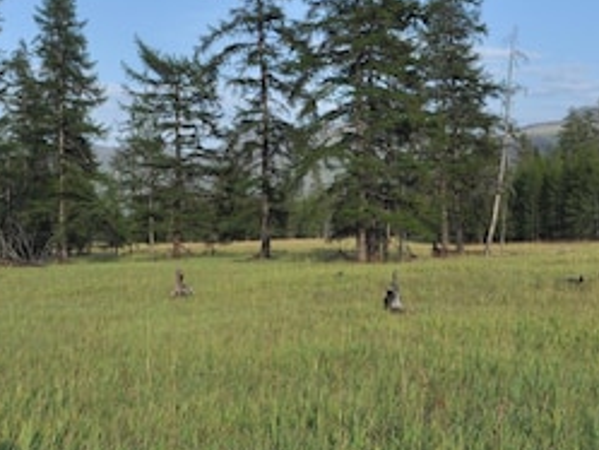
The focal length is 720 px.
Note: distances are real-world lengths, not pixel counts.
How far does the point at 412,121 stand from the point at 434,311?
55.8 ft

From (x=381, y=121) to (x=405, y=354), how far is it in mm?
20237

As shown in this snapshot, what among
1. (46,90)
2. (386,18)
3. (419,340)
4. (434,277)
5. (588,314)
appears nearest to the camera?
(419,340)

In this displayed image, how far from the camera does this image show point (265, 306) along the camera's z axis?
12.9 m

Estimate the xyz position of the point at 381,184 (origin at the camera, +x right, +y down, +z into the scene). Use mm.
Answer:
(3220, -1545, 27443)

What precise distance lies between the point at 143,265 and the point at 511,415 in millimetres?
25050

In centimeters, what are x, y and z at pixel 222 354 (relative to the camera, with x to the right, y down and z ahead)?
(-83, 147, 819)

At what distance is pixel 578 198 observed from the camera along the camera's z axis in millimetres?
64104

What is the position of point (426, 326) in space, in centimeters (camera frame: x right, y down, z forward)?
(183, 144, 1004)

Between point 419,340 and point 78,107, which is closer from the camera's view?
point 419,340

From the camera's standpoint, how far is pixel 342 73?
2802 centimetres

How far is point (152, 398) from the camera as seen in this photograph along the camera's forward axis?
6.26 meters

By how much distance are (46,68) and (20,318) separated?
28742mm

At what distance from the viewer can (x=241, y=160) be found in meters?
35.9

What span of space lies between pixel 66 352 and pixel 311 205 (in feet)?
63.3

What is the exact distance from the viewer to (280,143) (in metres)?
34.5

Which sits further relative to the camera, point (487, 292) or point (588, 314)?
point (487, 292)

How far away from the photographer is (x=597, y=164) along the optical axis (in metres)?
63.6

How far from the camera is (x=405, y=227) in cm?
2738

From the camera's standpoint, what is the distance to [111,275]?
2308 cm

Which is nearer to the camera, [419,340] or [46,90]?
[419,340]

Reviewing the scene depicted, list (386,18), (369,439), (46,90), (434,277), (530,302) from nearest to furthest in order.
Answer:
(369,439) < (530,302) < (434,277) < (386,18) < (46,90)

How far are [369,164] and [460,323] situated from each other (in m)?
17.1
